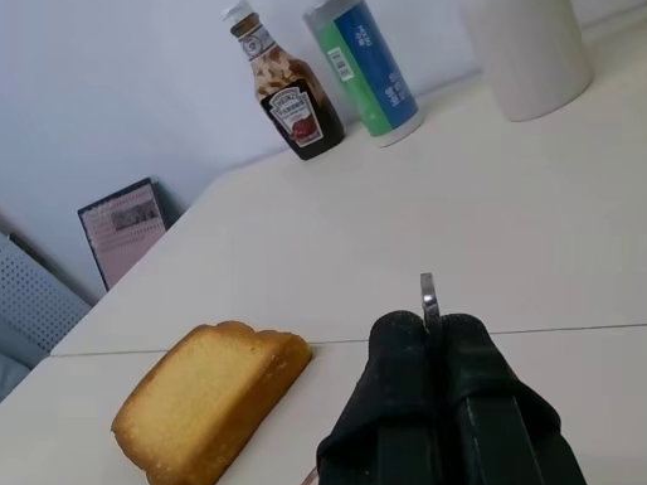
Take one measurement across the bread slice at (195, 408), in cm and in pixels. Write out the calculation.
True size ≈ 10.2 cm
Opposite edges: (146, 474), (255, 331)
Size in pixels = sqrt((255 - 146)^2 + (474 - 331)^2) = 180 px
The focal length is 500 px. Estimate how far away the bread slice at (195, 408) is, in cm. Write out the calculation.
Distance from the camera = focal length * true size / size in pixels = 500 * 10.2 / 180 = 28.3 cm
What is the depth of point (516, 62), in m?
0.366
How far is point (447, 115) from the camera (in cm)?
49.3
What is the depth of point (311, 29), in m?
0.459
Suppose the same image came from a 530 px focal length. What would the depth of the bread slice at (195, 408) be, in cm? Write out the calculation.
Distance from the camera = focal length * true size / size in pixels = 530 * 10.2 / 180 = 30.0 cm
